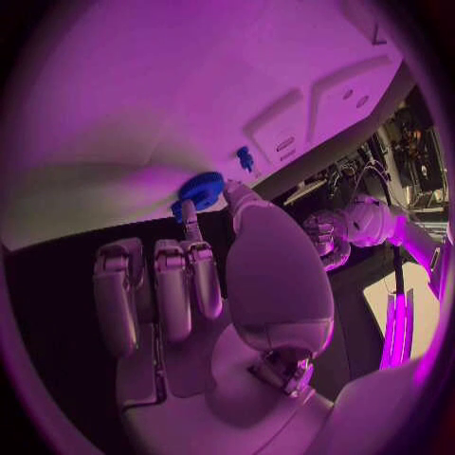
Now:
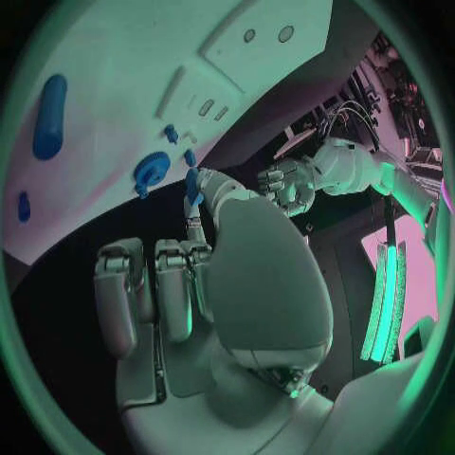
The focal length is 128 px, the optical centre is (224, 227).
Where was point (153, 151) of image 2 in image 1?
[214, 169]
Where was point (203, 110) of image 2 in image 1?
[281, 145]
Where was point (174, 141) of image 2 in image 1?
[249, 168]
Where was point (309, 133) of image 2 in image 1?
[318, 184]
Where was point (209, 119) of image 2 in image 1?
[277, 157]
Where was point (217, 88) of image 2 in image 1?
[302, 129]
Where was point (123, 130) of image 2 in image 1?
[211, 120]
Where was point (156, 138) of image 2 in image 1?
[226, 157]
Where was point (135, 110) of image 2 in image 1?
[239, 102]
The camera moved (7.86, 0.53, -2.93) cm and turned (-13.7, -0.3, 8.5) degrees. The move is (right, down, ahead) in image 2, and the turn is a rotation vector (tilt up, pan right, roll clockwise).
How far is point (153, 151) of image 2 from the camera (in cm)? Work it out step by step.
In image 1: (214, 169)
Lens distortion: too large to triangulate
Depth by eye: about 14.9 cm
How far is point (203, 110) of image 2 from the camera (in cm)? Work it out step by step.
In image 1: (281, 145)
Lens distortion: too large to triangulate
Depth by eye: about 13.3 cm
